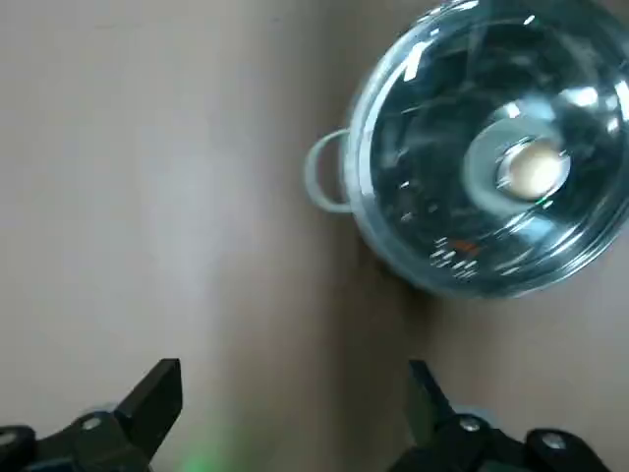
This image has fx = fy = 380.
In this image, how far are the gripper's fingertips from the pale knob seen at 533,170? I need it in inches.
7.8

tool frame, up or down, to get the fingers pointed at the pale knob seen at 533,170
up

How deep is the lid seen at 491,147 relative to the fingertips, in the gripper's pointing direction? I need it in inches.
4.8

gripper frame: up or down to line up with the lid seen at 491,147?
up

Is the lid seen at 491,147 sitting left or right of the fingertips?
right

